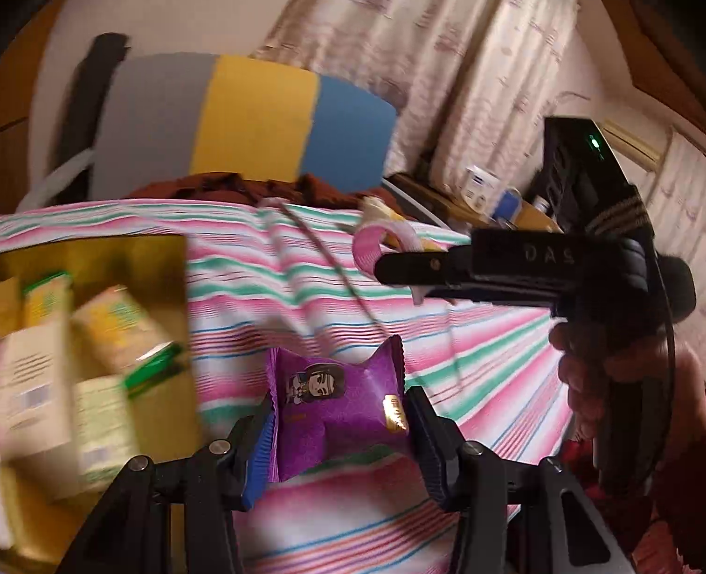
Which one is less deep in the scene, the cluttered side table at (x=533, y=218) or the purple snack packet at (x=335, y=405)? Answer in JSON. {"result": "purple snack packet"}
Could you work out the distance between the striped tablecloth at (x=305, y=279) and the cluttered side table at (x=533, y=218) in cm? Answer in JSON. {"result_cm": 238.8}
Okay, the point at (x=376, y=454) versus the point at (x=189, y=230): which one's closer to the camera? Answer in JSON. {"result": "point at (x=376, y=454)"}
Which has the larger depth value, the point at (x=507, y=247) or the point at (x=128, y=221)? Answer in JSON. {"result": "point at (x=128, y=221)"}
